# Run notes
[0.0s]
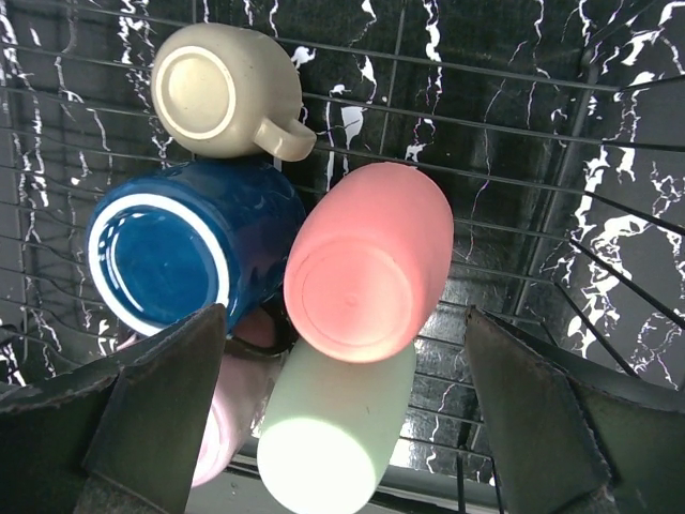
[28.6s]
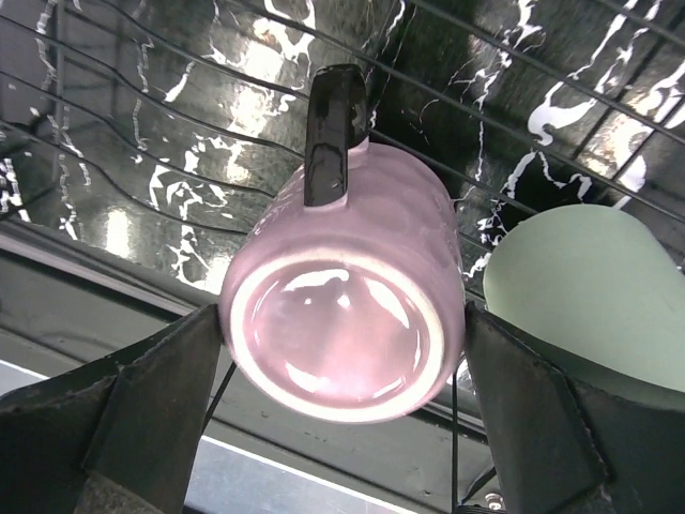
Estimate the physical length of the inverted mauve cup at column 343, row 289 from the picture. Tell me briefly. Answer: I'd say 10.8 centimetres.
